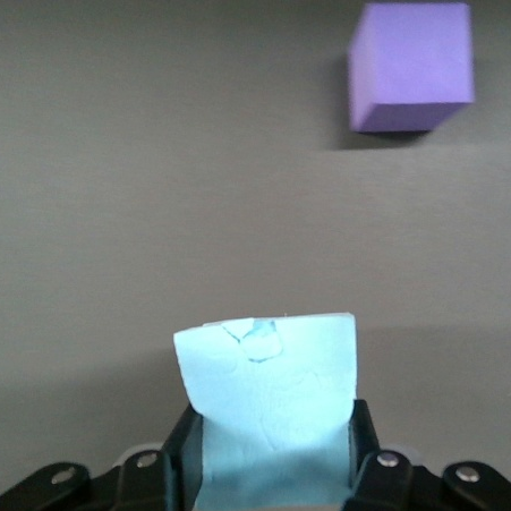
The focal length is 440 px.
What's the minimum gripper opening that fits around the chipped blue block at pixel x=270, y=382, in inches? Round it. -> Roughly 2 inches.
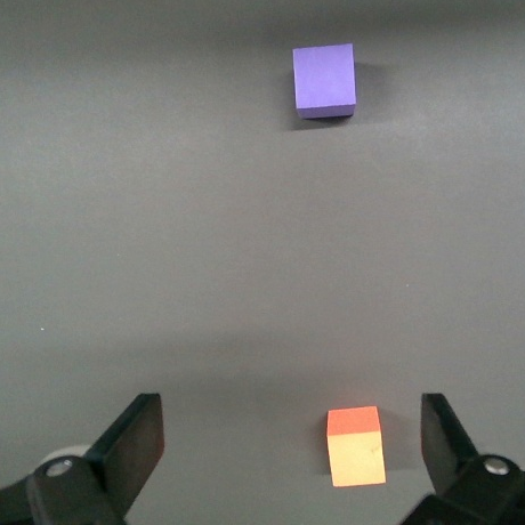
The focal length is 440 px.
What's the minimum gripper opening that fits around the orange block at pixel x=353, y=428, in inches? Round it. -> Roughly 2 inches.
